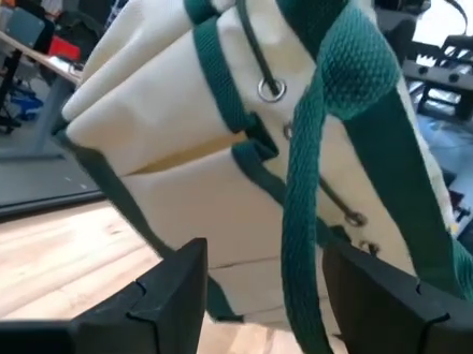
In the gripper frame, the vertical correction needed to align with the metal eyelet at (262, 90) is 4.8 cm up.
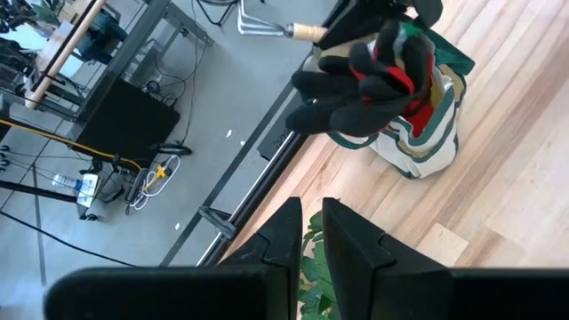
In the gripper frame, the vertical correction needed to align with the plant at (316, 296) is 16.6 cm down.
